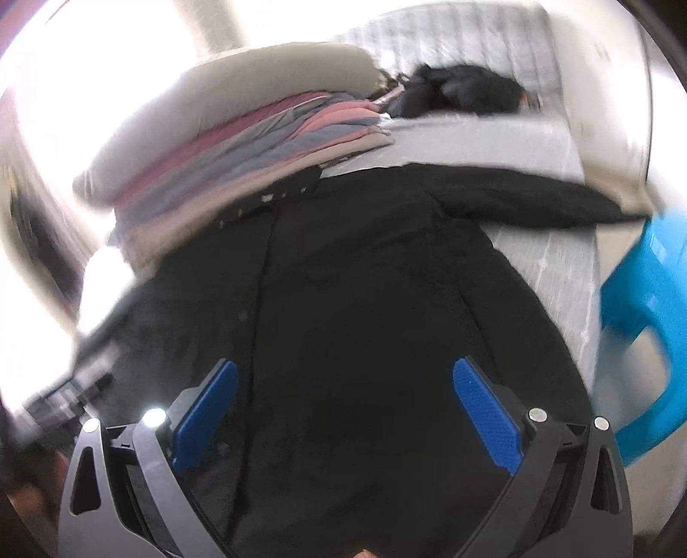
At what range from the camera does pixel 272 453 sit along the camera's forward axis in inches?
7.79

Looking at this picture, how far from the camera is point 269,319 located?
320mm

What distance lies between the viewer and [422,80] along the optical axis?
812 millimetres

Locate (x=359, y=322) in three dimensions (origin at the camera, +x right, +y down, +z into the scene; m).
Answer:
(0.015, 0.037, 0.282)

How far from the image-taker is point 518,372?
17.3 cm

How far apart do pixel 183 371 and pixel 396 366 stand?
0.894 feet

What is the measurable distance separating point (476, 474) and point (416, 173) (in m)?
0.476

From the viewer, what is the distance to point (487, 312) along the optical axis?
0.223 metres

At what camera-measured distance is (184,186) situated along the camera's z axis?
1.910 ft

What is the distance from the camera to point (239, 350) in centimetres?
29.9

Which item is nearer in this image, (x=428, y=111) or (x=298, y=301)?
(x=298, y=301)

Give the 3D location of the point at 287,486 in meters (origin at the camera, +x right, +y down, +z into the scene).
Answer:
(-0.048, 0.166, 0.171)

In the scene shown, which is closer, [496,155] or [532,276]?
[532,276]

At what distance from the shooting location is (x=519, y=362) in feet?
0.583

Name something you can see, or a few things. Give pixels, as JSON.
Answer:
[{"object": "blue plastic stool", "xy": [644, 309]}]

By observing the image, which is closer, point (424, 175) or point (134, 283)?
point (424, 175)

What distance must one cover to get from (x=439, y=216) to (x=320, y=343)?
237 mm

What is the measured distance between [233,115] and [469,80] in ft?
2.696
